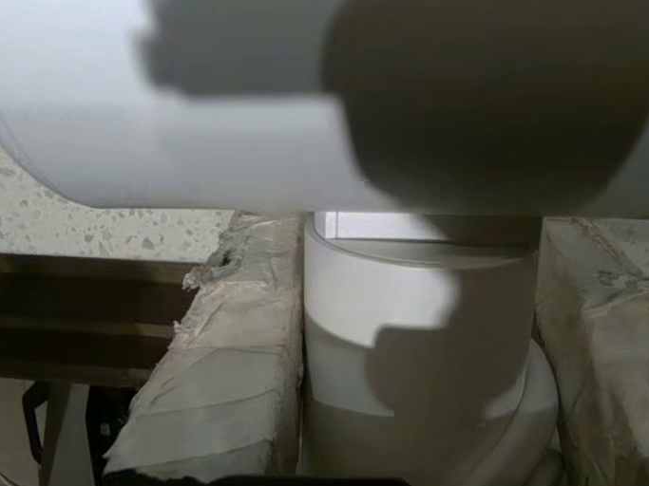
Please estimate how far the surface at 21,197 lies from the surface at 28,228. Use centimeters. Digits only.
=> 1.2
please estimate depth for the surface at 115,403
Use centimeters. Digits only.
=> 109.0
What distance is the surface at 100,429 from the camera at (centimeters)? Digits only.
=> 110.0
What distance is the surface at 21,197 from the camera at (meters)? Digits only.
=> 0.244
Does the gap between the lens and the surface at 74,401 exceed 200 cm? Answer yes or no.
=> no
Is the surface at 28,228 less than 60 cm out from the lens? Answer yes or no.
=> yes
